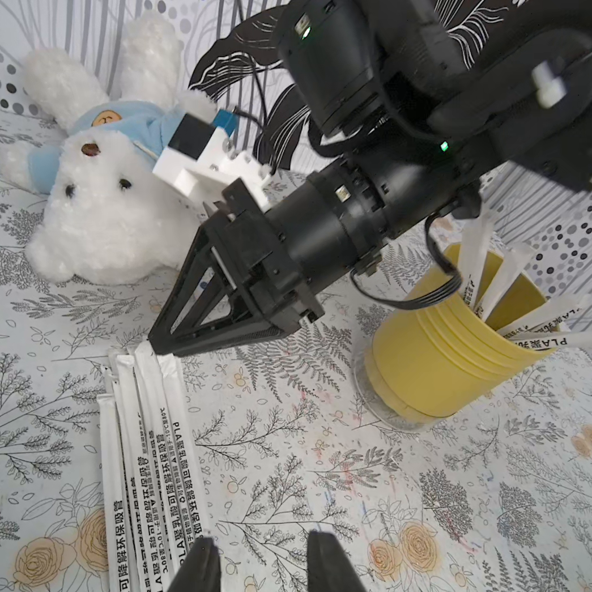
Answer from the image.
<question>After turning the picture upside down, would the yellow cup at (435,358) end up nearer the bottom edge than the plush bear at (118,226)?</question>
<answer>no</answer>
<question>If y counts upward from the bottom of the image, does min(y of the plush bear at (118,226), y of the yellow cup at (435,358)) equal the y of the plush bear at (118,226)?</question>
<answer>no</answer>
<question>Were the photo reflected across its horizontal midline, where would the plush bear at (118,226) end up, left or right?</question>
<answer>left</answer>
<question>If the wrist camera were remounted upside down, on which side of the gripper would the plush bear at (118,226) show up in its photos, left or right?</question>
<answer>right</answer>
